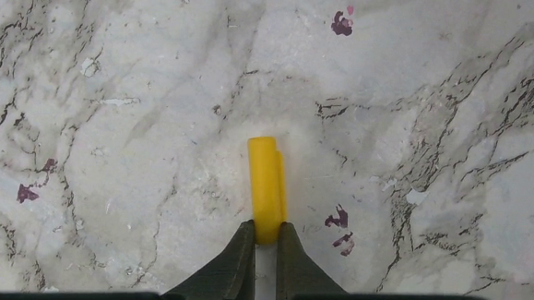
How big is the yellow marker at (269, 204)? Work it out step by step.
Actual span ≈ 4.2 cm
Opposite edges: (264, 136), (272, 242)
Span in the image = sqrt((272 - 264)^2 + (242 - 136)^2) = 106 px
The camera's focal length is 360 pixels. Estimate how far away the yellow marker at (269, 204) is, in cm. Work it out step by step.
Distance = focal length * actual span / span in the image = 360 * 4.2 / 106 = 14.3 cm
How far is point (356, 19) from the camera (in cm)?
14.3
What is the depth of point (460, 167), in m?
0.15
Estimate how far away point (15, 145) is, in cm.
15.4
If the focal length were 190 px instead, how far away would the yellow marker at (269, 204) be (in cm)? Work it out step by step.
Distance = focal length * actual span / span in the image = 190 * 4.2 / 106 = 7.5 cm
